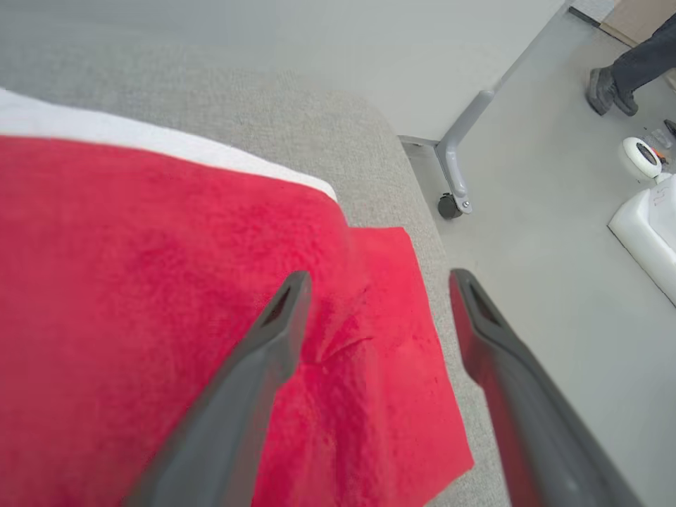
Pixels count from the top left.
[request] I'm trying to figure out if the spot at (460, 300) or the spot at (322, 171) is closer to the camera. Which?
a: the spot at (460, 300)
b: the spot at (322, 171)
[reply] a
[request] Is the spot at (493, 331) at less than 0.2 m from the camera?
a: No
b: Yes
[reply] b
[request] What depth would a depth sensor at the camera report for the spot at (241, 90)?
a: 0.03 m
b: 0.13 m
c: 0.06 m
d: 0.26 m
[reply] d
[request] How far does the spot at (189, 103) lie from the point of view of this shot?
a: 0.49 m
b: 0.23 m
[reply] b
